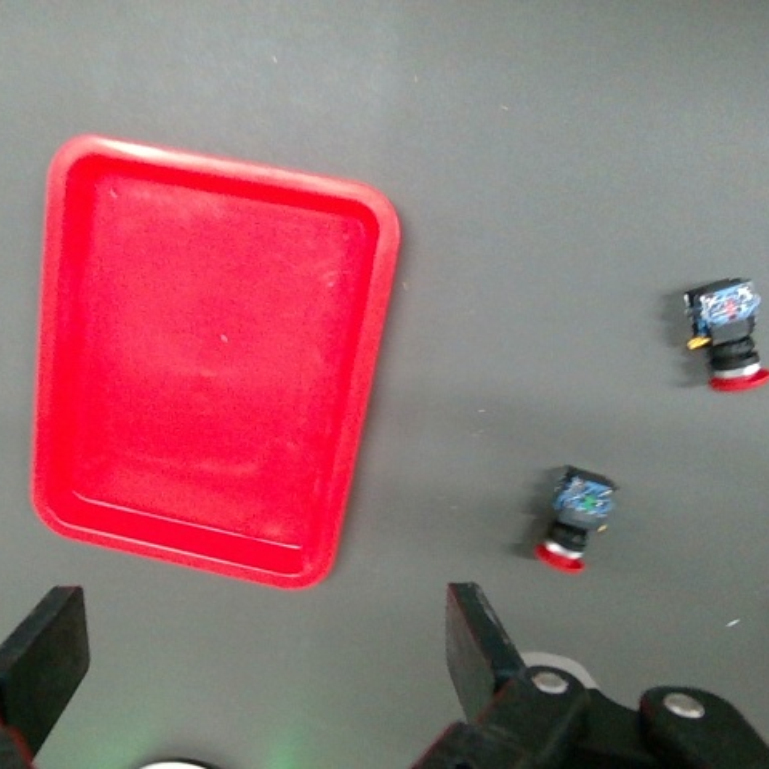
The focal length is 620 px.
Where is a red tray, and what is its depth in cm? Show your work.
Position in the image: (215, 289)
Opposite edges: (160, 558), (232, 161)
Apparent size = sqrt((232 - 160)^2 + (558 - 161)^2) = 403 px
Actual size ≈ 33.5 cm
Distance = focal length * actual size / apparent size = 620 * 33.5 / 403 = 51.5 cm
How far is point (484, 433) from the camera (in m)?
0.501
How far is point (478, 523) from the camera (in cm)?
52.3
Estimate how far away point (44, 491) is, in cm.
53.7
